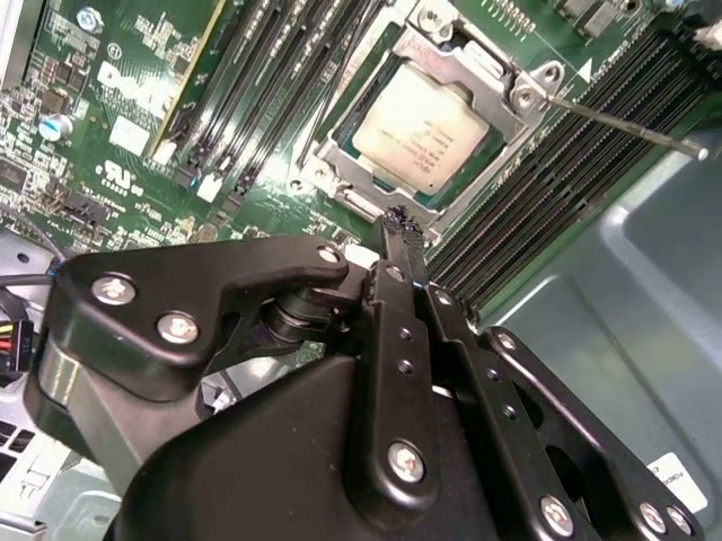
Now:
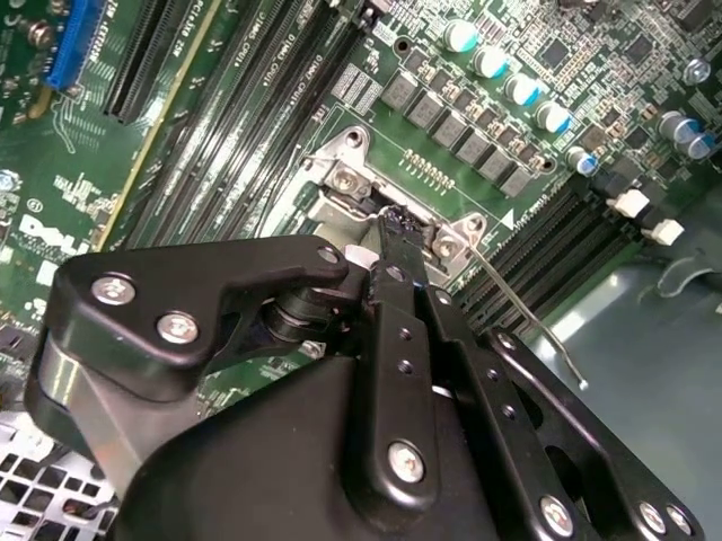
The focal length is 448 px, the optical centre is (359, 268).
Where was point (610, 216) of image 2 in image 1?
[698, 52]
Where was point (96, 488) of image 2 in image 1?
hidden
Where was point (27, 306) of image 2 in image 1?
[98, 169]
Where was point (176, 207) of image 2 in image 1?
[256, 51]
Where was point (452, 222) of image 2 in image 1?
[530, 71]
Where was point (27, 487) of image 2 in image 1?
hidden
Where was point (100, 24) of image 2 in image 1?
out of view
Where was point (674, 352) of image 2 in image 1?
out of view
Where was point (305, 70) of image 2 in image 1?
out of view
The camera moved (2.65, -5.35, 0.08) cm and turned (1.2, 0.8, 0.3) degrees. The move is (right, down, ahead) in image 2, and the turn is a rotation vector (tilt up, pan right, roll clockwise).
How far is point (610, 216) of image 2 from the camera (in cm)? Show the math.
Same point in image 1: (698, 52)
Lens distortion: small
Corrected for the turn = (698, 52) rotated by (-1.2, -0.8, -0.3) degrees = (684, 64)
Parallax in y = 64 - 216 = -152 px
Pixels from centre = 64 - 268 = -204 px
Depth = (focal length * move down - pixels from centre * move ahead) / parallax = (448 * (-5.35) - (-204) * 0.08) / (-152) = (-2396.8 - (-16.32)) / (-152) = -2380.48 / (-152) = 15.7 cm
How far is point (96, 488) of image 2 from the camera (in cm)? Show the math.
Same point in image 1: hidden, so can't triangulate
Estimated depth ~ 25.8 cm
